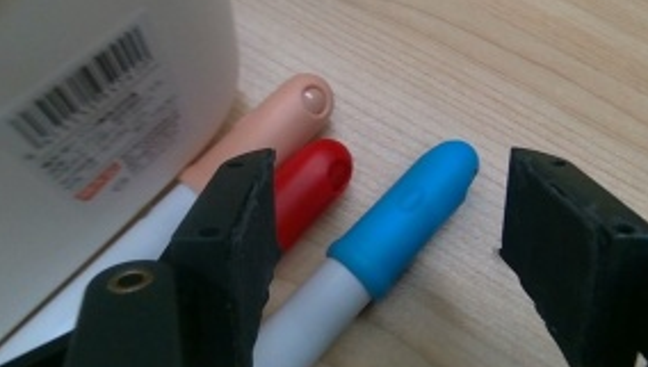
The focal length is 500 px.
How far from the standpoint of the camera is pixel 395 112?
0.147 metres

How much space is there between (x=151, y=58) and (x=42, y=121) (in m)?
0.021

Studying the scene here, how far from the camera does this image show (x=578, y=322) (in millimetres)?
72

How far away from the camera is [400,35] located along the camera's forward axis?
0.519 ft

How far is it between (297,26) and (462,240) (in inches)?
3.36

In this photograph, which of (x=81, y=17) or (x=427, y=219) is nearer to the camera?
(x=81, y=17)

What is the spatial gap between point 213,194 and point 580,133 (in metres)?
0.116

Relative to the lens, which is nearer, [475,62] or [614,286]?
[614,286]

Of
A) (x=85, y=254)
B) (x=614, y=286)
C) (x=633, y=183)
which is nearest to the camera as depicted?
(x=614, y=286)

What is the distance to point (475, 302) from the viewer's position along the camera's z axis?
0.126 metres

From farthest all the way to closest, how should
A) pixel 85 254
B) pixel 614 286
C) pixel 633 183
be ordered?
pixel 633 183 > pixel 85 254 > pixel 614 286

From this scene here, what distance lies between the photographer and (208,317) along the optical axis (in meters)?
0.070

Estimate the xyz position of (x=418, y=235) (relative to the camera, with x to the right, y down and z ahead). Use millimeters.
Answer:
(23, 12, 118)

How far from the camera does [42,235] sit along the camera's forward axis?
96mm

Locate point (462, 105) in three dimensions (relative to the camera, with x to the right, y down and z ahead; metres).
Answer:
(0.042, -0.024, 0.148)

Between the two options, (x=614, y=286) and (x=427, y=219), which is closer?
(x=614, y=286)

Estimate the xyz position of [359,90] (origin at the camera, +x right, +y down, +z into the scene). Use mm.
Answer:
(11, -29, 150)

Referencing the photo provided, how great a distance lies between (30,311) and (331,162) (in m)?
0.073

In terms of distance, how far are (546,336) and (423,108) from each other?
2.77 inches

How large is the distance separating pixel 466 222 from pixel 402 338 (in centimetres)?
3.5

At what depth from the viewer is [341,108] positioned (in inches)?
5.82

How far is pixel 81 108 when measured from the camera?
8.2cm

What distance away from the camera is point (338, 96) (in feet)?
0.490
